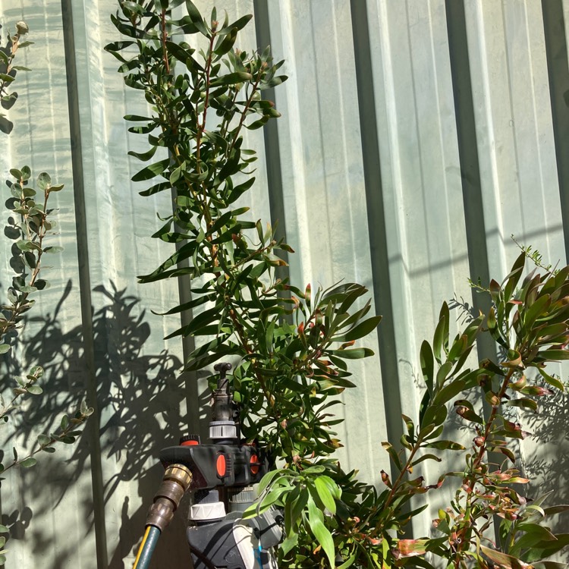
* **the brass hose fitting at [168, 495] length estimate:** 70 mm
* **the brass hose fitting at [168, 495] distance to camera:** 1168 mm
